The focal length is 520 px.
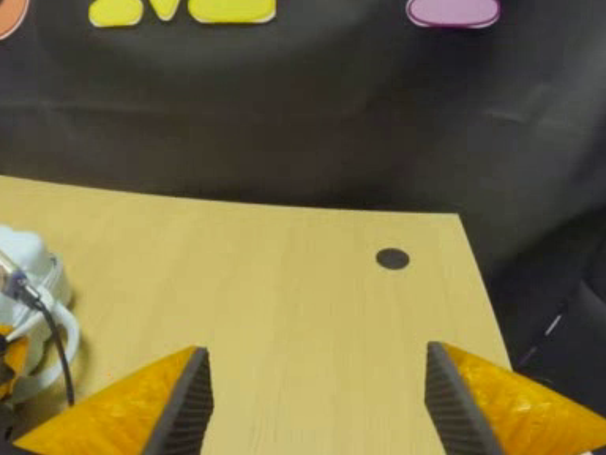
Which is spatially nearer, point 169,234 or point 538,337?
point 169,234

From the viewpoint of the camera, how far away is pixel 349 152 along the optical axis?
0.843 meters

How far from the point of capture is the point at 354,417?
0.518 meters

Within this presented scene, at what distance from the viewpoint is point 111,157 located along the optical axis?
0.913m

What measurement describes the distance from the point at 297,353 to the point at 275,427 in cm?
12.2

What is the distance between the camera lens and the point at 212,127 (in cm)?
84.1

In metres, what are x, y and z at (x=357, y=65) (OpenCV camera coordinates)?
(0.086, -0.287, 0.743)

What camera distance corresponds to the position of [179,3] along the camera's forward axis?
2.341ft

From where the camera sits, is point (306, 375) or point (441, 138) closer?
point (306, 375)

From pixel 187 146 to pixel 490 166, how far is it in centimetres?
54.7

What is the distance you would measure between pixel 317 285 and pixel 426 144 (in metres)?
0.334

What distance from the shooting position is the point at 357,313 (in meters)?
0.665

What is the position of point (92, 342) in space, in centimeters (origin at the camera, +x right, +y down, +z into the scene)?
(-27.5, 18.0, 60.3)

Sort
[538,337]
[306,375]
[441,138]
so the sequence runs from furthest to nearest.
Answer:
[538,337] > [441,138] > [306,375]

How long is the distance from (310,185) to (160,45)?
1.261 ft

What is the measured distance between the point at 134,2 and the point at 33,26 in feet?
0.826

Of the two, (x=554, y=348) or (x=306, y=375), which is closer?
(x=306, y=375)

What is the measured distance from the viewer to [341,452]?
1.567 feet

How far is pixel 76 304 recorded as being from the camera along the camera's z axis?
663mm

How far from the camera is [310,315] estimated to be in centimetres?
66.2

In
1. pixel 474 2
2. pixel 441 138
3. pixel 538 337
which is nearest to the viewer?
pixel 474 2

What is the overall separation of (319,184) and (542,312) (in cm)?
63.1

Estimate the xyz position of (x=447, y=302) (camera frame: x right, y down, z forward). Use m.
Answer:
(0.200, 0.125, 0.676)
